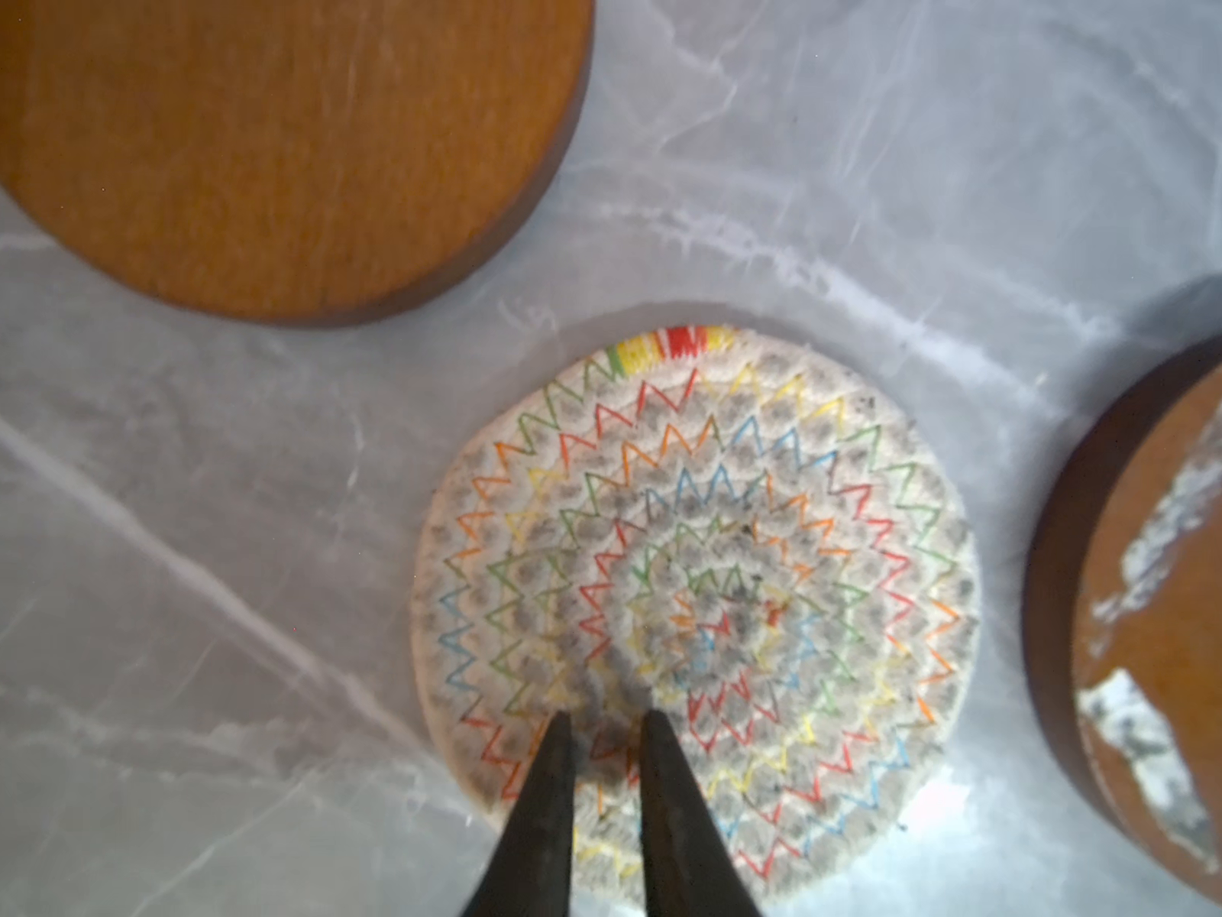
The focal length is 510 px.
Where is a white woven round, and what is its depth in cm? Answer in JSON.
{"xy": [695, 603], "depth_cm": 9.5}
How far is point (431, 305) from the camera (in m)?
0.10
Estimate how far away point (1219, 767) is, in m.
0.10
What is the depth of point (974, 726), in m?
0.10
